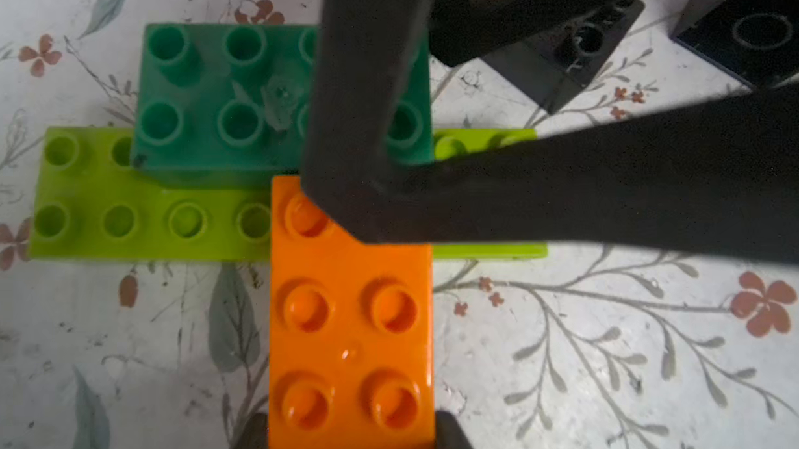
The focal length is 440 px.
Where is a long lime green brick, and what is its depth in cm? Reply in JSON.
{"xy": [108, 214], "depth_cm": 10.1}
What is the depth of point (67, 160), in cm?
10.1
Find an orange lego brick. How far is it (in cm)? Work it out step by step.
Location: (350, 433)
Endpoints: (270, 358), (432, 358)
Size in the image = 432 − 270 = 162 px
Real size ≈ 3.0 cm
Depth = focal length × real size / size in the image = 440 × 3.0 / 162 = 8.1 cm
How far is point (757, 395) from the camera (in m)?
0.114
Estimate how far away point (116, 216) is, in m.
0.101
